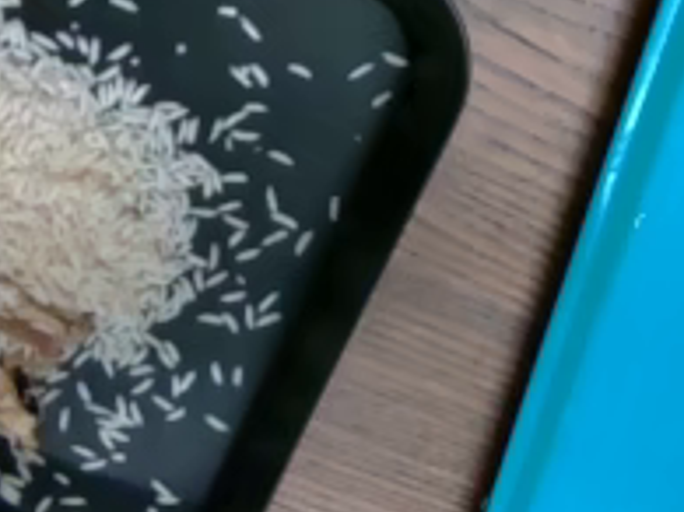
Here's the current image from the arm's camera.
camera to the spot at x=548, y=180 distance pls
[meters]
~0.303 m
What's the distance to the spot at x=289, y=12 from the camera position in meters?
~0.288 m
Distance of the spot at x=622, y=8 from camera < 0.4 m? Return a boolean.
true
